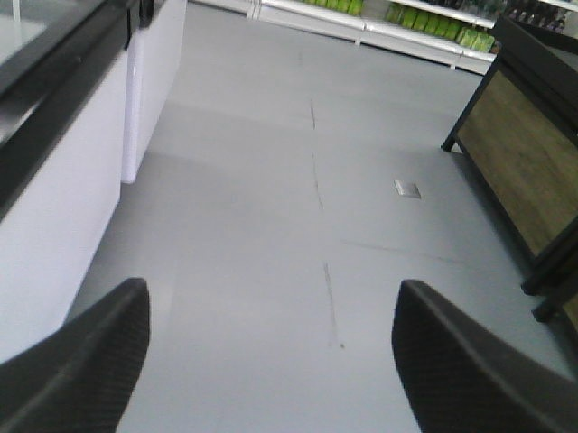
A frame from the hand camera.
Ranking pixel (93, 222) and pixel (20, 410) by depth, the farther comes out as pixel (93, 222).
Comparing pixel (63, 125) and pixel (494, 133), the smaller distance from the camera belongs to pixel (63, 125).
The range from the camera to pixel (302, 345) is 1.30m.
Pixel (493, 120) appears at a camera distance of 2.17m.
In this image, the depth of pixel (197, 212) is roughly 1.62m.
In the real scene, pixel (302, 345) and pixel (494, 133) are separated by 1.48m, point to point.
